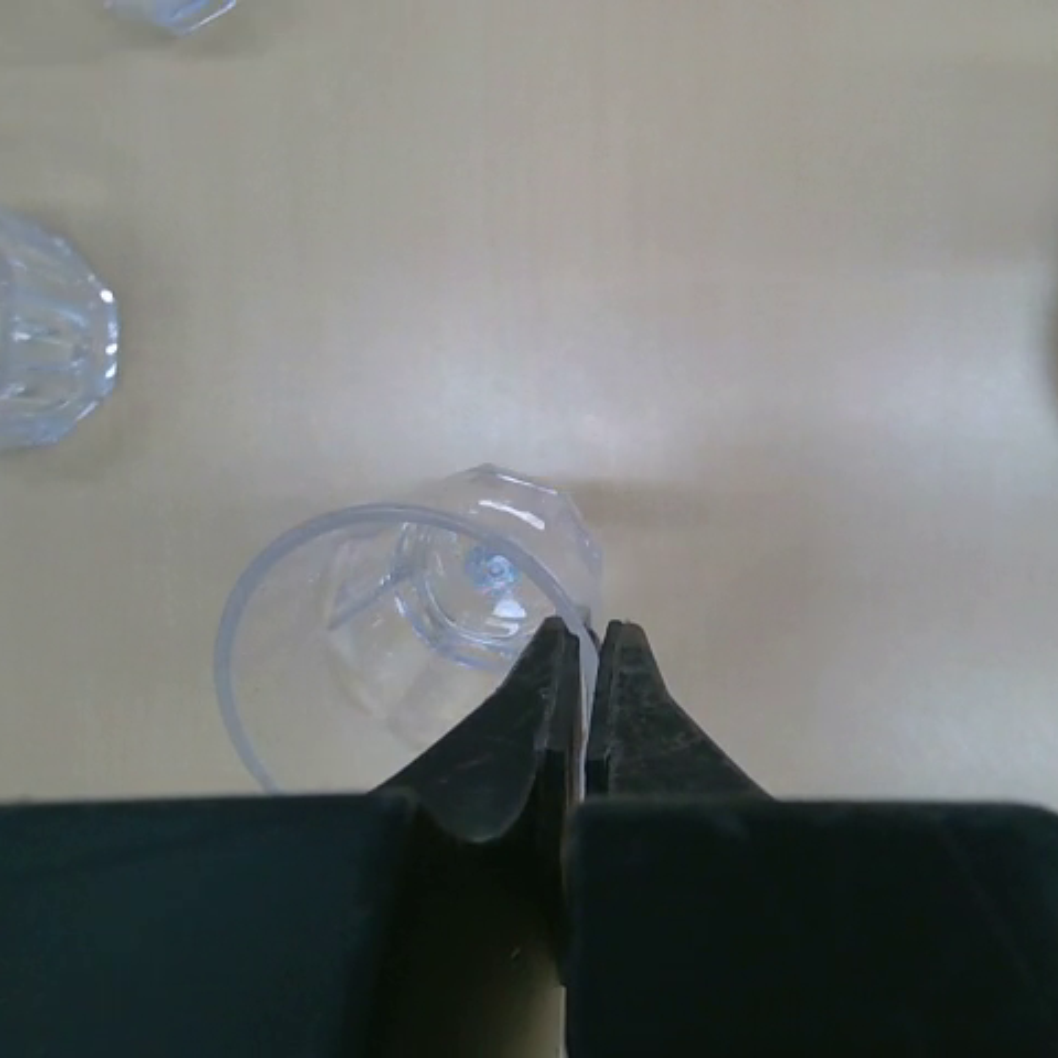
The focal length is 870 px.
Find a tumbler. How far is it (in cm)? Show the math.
Position in the image: (7, 340)
Edges: (19, 217), (19, 446)
Size in the image = 446 − 217 = 229 px
Real size ≈ 7.0 cm
Distance from the camera = focal length × real size ÷ size in the image = 870 × 7.0 ÷ 229 = 26.6 cm
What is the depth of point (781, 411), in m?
0.256
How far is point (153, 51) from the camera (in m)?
0.254
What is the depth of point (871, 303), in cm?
25.2
